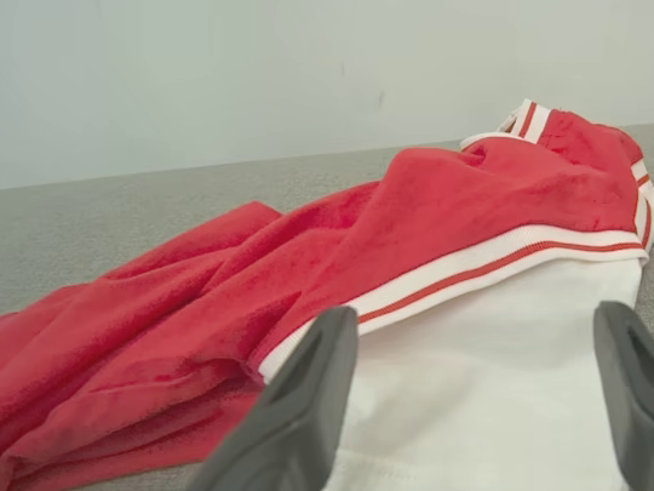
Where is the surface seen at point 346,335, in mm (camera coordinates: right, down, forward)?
(3, 15, 104)

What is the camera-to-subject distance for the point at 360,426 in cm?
20.8

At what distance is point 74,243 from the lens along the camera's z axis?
429mm

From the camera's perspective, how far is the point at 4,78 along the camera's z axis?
76.7cm

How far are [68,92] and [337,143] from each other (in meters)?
0.296

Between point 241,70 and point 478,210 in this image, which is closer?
point 478,210

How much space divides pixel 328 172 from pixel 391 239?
0.744 feet

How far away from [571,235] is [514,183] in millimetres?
33

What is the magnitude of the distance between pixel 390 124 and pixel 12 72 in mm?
413

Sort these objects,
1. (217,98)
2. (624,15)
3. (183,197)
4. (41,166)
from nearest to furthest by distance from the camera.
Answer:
(183,197) < (624,15) < (217,98) < (41,166)

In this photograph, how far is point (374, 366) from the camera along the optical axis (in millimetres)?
216

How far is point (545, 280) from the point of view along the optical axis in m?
0.210

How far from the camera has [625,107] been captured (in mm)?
584

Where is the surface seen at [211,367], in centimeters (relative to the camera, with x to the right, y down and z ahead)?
(-4.0, 4.3, 22.3)

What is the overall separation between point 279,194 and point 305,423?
1.154 ft

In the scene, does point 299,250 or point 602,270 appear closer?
point 602,270

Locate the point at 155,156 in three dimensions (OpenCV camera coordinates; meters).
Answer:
(-0.187, -0.099, 0.762)

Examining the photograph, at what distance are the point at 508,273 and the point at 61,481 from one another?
18.3 centimetres

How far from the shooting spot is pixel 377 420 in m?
0.210

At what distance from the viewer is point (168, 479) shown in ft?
0.763

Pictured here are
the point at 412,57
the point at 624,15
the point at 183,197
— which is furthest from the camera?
the point at 412,57

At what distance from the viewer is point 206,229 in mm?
288

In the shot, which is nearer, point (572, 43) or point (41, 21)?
point (572, 43)
